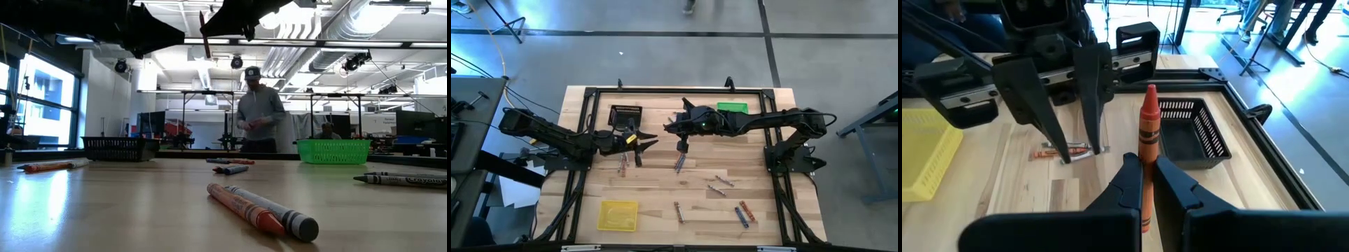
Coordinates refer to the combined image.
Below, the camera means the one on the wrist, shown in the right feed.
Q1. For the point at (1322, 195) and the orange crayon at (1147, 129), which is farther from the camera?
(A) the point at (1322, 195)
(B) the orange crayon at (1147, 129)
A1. A

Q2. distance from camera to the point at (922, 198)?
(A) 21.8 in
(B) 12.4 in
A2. B

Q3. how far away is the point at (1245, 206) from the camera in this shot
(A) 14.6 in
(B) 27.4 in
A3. A

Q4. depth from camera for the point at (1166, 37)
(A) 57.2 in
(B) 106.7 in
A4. B

